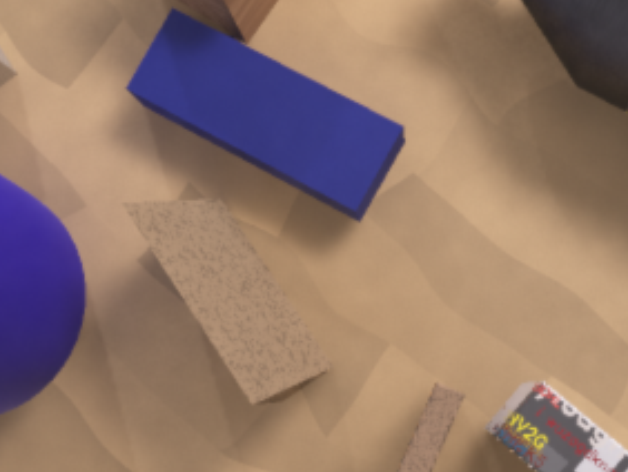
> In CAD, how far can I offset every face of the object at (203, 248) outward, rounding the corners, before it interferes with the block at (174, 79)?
approx. 1.8 centimetres
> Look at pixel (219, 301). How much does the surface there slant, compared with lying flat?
approx. 67°
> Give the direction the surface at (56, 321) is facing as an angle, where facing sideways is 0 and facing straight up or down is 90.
approx. 3°
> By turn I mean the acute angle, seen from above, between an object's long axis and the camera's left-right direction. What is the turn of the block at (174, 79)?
approx. 30°
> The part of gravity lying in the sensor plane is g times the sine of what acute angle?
approx. 13°
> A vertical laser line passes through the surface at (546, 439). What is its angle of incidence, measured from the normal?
approx. 0°
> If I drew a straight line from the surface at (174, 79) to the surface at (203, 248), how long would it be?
approx. 6.9 centimetres
